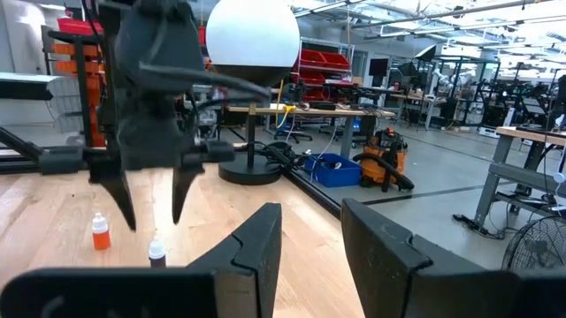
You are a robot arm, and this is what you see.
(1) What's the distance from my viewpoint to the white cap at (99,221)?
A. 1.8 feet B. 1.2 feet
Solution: B
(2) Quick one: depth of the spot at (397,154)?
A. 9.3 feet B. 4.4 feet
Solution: A
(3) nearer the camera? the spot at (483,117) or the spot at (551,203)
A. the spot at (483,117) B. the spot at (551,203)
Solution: B
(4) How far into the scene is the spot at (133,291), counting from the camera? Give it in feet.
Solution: 0.1 feet
